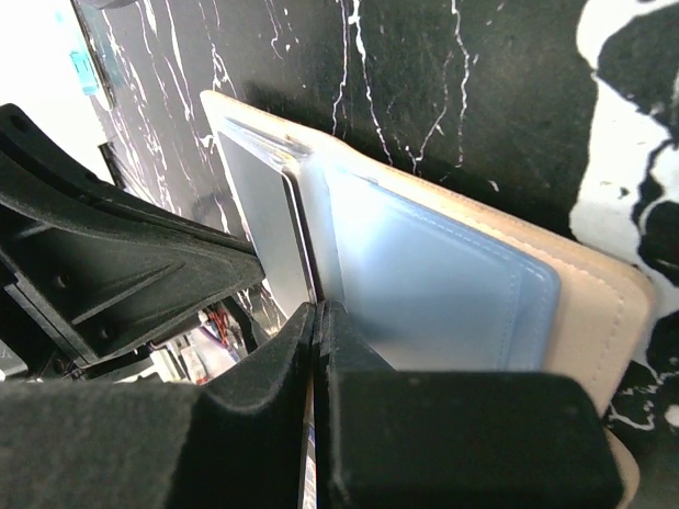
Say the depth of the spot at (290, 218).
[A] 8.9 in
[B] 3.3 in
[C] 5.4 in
C
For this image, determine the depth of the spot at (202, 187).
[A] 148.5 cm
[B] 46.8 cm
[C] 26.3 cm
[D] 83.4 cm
C
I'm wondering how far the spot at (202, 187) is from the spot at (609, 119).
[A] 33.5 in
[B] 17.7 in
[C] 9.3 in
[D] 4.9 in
C
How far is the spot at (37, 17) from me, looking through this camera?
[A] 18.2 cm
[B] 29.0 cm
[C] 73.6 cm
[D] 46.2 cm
D
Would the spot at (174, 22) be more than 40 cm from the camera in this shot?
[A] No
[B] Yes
A
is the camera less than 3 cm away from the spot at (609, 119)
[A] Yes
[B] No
B
